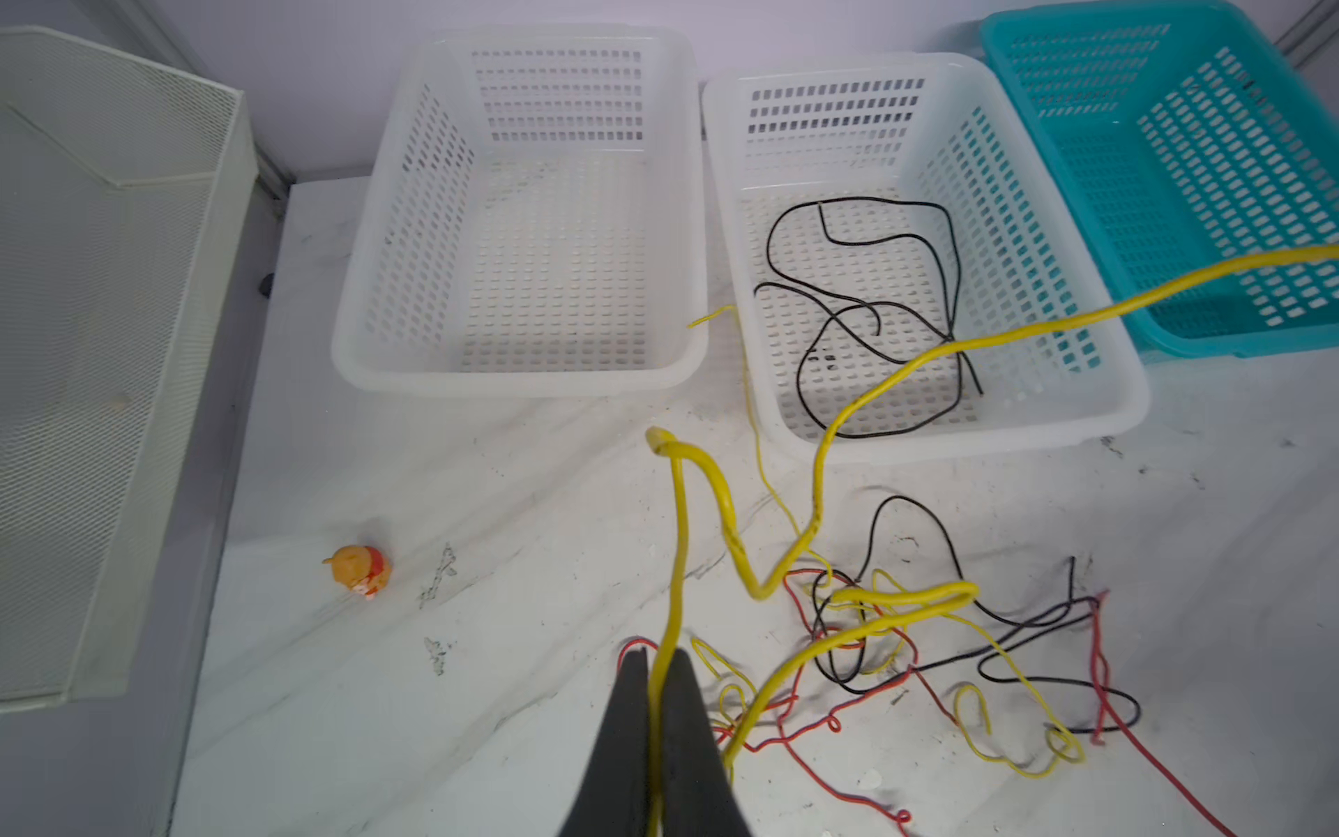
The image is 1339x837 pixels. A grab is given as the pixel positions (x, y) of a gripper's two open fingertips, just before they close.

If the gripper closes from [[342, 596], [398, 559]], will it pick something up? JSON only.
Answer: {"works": true}

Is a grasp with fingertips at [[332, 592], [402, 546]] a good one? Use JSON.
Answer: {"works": true}

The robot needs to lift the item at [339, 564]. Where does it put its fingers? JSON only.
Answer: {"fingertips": [[339, 587], [396, 555]]}

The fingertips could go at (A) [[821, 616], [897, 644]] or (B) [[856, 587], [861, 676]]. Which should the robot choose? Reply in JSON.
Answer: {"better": "B", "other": "slips"}

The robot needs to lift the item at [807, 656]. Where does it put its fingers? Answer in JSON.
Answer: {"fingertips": [[832, 615], [855, 660]]}

